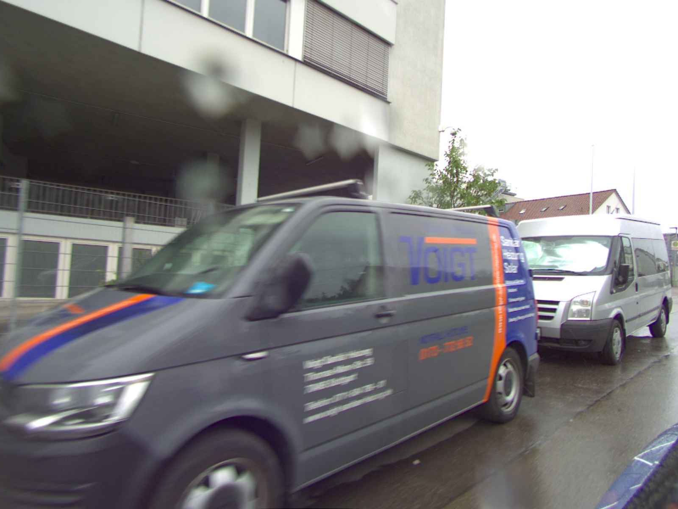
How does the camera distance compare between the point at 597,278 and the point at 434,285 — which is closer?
the point at 434,285

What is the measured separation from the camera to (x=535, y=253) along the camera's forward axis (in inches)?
174

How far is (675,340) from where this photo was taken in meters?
8.04

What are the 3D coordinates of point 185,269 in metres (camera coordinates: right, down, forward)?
(-0.95, 0.09, 2.54)

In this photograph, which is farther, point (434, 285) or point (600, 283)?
point (600, 283)

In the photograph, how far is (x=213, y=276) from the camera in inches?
81.5

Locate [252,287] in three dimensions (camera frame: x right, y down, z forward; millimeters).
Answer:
(-818, 301, 3928)

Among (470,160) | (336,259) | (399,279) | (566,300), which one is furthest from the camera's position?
(470,160)

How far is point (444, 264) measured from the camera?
336cm

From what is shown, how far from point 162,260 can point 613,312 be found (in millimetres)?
6061

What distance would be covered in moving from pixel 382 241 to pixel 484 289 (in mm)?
1346

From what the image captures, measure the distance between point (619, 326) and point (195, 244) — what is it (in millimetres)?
6022

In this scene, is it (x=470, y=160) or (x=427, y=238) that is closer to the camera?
(x=427, y=238)

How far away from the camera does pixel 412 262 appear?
3005mm

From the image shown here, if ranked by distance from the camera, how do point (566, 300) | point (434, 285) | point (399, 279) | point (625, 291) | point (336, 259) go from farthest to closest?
point (625, 291), point (566, 300), point (336, 259), point (434, 285), point (399, 279)

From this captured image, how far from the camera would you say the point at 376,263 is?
9.43 ft

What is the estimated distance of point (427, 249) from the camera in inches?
127

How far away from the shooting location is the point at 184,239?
3.37 metres

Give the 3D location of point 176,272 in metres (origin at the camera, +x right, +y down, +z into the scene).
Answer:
(-1.30, 0.14, 3.28)

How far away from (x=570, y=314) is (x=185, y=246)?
5938 mm

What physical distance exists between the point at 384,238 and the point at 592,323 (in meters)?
4.46

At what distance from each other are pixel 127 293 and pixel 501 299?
3.11m

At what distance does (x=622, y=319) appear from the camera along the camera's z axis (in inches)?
254
